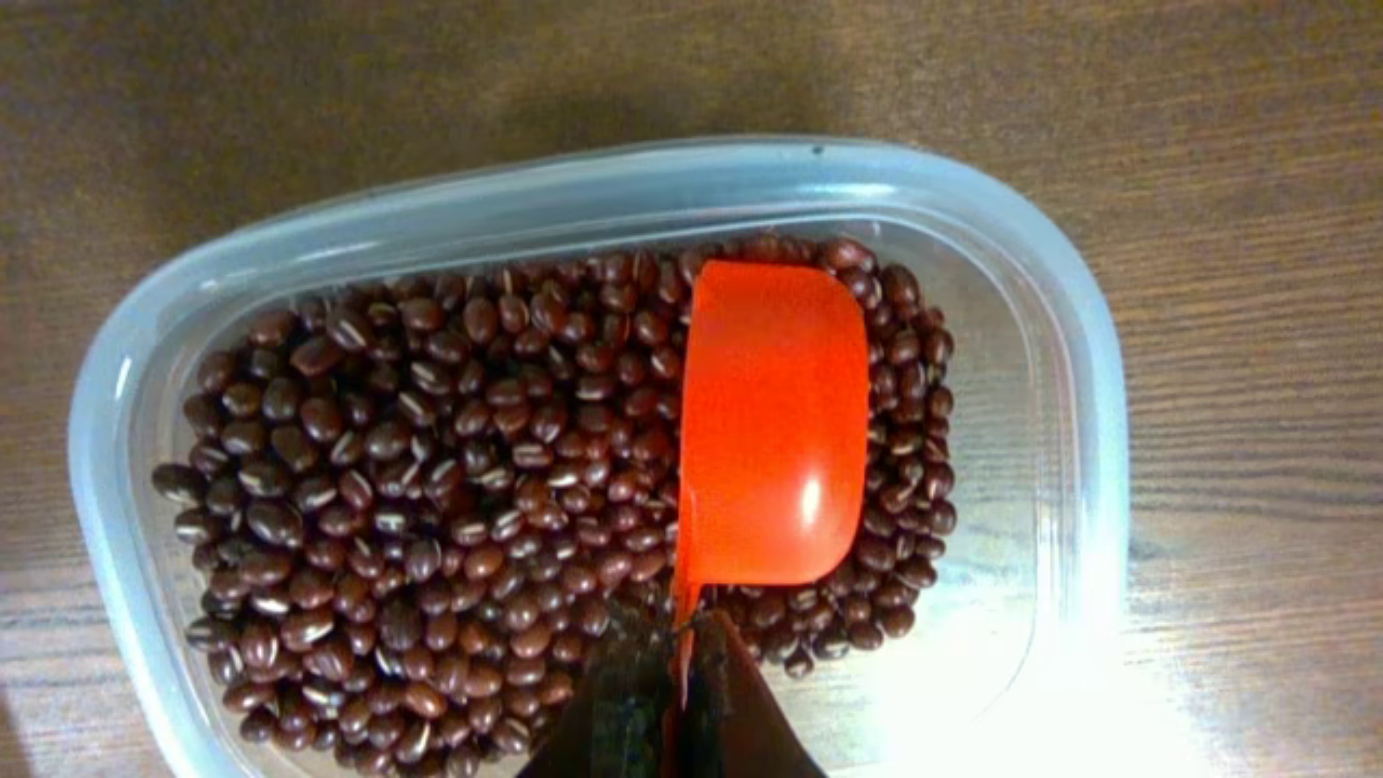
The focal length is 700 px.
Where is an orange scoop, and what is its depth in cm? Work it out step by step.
Pixel: (774, 392)
Opposite edges: (765, 585), (783, 267)
Span in pixels = √((783 − 765)² + (585 − 267)²) = 319 px
Real span ≈ 5.3 cm
Depth = focal length × real span / span in pixels = 700 × 5.3 / 319 = 11.6 cm
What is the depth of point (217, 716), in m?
0.119
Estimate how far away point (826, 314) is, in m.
0.115
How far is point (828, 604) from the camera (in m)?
0.146
